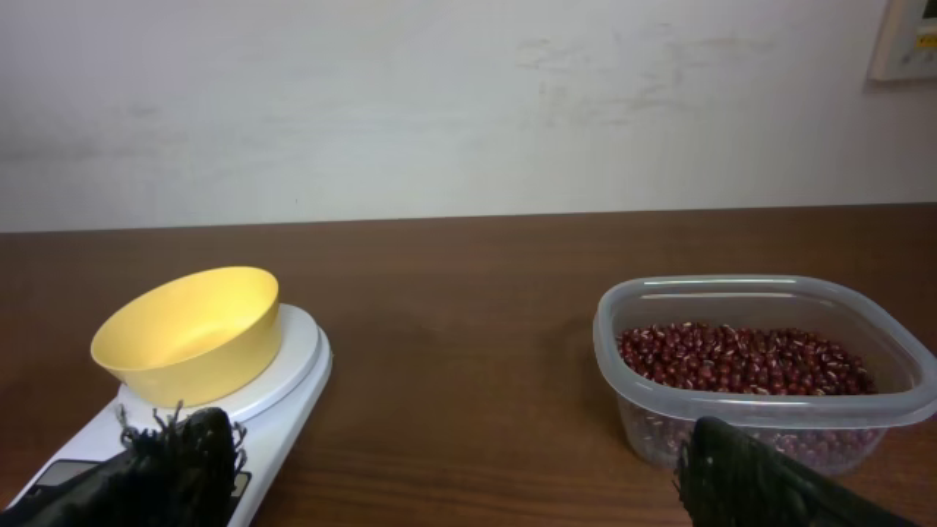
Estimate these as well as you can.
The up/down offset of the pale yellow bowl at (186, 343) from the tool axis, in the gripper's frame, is 14 cm down.
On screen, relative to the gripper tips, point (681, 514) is lower.
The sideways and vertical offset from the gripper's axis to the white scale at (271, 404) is 13 cm to the left and 15 cm down.
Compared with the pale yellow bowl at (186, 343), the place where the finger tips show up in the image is lower.
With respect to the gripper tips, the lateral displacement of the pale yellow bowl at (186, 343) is 22 cm to the left.
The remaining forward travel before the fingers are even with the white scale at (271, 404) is 18 cm.
